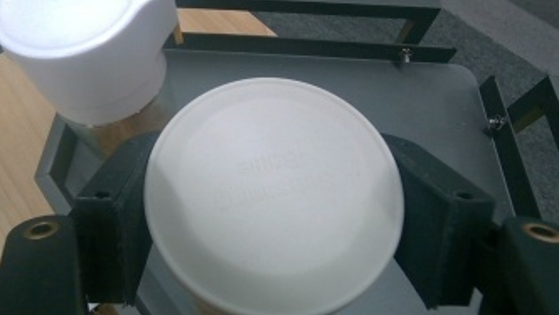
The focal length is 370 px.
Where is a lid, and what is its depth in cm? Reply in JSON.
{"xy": [275, 194], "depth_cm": 8.5}
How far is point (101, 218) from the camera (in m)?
0.072
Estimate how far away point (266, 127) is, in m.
0.093
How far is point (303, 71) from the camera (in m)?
0.334
